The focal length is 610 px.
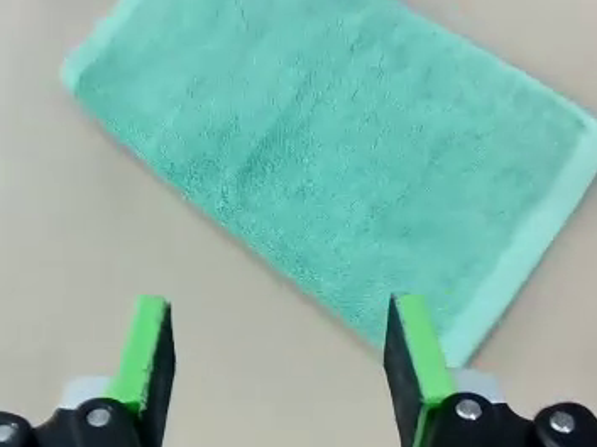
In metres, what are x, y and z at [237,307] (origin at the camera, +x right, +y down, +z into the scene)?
(-0.038, 0.054, 0.391)

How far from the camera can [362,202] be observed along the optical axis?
1.180 feet

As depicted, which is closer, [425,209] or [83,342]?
[425,209]

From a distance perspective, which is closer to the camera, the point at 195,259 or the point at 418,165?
the point at 418,165

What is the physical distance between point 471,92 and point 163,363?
0.268m

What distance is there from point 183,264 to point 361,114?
6.05 inches

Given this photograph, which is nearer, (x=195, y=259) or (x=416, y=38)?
(x=416, y=38)

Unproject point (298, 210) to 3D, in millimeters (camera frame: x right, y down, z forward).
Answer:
(0, -8, 371)

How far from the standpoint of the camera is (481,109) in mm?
337

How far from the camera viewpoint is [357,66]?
14.14 inches

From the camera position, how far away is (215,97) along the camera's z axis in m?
0.392

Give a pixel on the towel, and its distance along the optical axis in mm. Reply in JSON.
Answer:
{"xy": [332, 127], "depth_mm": 365}

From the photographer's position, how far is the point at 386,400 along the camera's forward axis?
354mm

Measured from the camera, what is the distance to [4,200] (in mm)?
469

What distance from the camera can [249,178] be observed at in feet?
1.246

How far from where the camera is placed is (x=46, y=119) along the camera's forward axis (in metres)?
0.454

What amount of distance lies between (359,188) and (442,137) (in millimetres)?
57

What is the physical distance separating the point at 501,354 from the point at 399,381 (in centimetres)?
22.5
